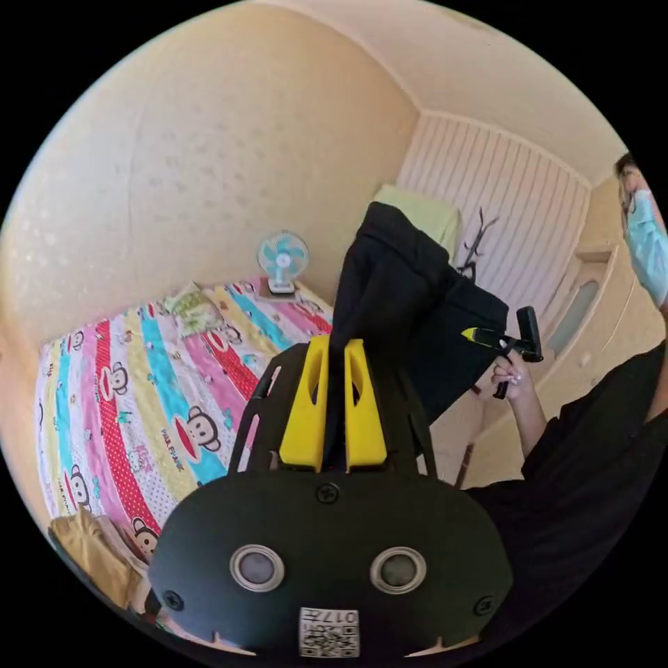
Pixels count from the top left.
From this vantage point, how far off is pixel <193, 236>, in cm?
86.0
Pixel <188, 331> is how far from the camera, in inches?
31.9
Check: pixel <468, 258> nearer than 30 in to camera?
No
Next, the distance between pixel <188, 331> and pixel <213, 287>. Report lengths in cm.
48.3
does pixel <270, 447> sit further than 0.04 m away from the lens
Yes
